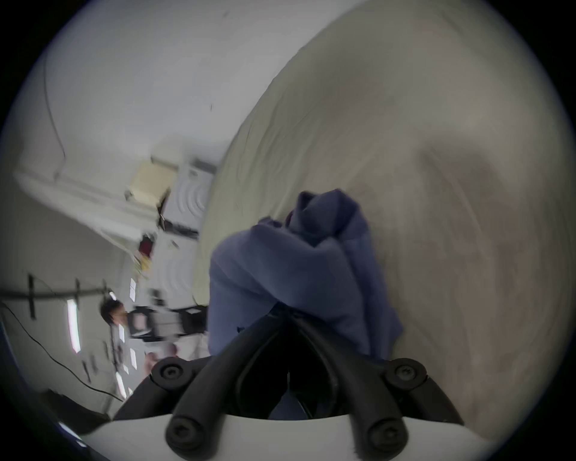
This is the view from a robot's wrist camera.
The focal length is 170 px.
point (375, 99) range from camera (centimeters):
10
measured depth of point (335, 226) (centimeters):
11
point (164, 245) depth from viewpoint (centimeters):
109
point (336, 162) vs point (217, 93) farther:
point (217, 93)
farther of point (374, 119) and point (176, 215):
point (176, 215)
